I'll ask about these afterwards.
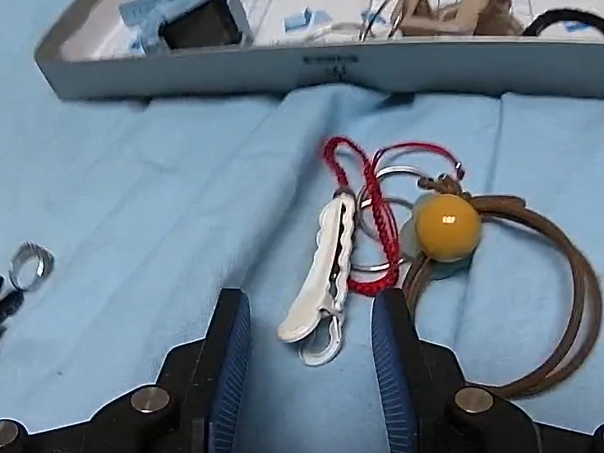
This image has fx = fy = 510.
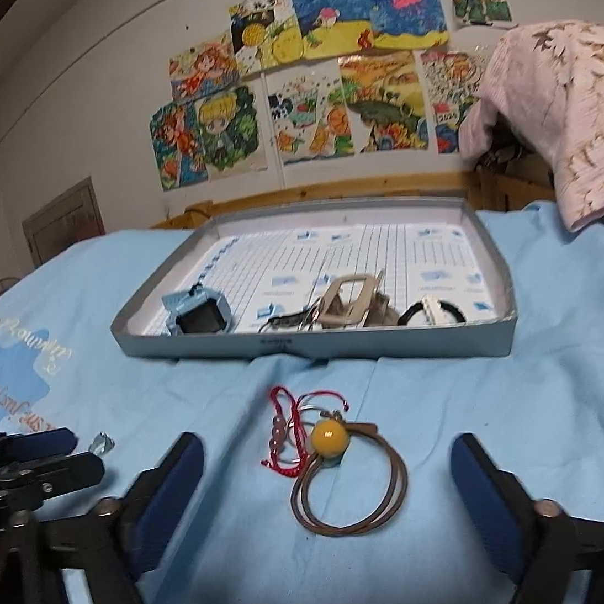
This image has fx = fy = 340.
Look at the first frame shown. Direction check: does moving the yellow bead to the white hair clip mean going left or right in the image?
Left.
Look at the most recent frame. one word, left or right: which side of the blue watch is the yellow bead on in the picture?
Right.
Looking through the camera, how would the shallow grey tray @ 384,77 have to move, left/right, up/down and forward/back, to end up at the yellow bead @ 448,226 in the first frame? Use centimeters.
0.5 centimetres to the right / 5.3 centimetres down / 7.3 centimetres back.
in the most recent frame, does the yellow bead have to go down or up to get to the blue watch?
Up.
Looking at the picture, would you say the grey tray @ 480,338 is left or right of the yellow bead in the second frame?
Right.
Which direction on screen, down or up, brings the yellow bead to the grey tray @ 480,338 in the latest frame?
Up.
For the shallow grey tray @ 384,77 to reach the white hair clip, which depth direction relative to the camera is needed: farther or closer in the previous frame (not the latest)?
Closer.
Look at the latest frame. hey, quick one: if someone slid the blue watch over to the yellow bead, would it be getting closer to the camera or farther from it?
Closer.
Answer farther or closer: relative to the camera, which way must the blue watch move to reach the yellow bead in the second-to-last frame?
Closer.
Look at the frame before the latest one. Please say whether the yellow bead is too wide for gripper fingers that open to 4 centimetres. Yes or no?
No.
